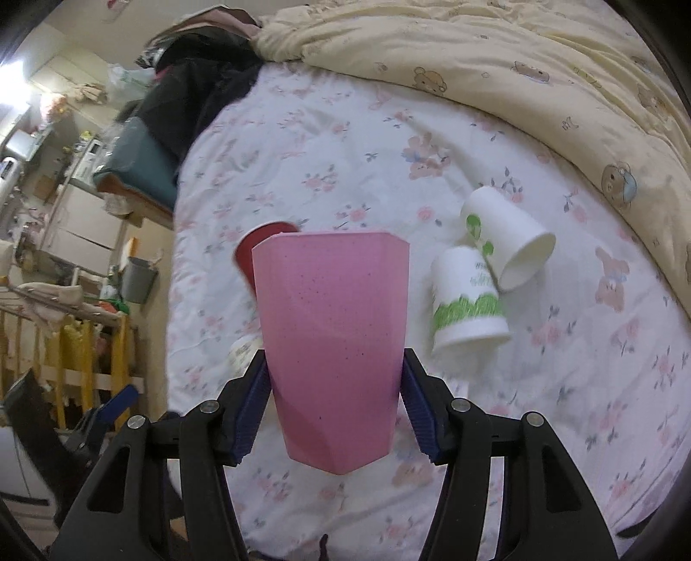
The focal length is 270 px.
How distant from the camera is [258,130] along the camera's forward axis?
0.45 metres

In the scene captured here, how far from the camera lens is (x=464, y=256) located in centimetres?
20.3

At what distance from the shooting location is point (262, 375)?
9.8cm

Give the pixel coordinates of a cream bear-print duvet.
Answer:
[517,64]

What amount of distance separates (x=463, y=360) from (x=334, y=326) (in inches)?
7.33

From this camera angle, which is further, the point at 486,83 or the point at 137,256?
the point at 137,256

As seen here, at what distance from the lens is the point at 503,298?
21.8 cm

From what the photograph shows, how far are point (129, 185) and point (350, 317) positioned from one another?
1.862ft

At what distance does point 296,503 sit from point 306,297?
0.29 metres

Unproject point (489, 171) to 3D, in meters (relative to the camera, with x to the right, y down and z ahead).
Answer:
(0.172, -0.129, 0.240)

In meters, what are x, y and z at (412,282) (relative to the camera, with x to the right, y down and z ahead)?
(0.079, -0.005, 0.264)

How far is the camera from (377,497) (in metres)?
0.20

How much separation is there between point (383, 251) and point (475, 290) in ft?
0.43

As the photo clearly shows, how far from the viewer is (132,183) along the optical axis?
0.40m

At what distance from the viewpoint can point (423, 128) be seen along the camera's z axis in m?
0.30

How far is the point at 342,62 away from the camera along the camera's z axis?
369 millimetres

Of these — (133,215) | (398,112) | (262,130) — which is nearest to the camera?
(398,112)

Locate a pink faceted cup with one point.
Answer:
[329,336]

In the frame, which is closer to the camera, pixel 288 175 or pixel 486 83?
pixel 486 83
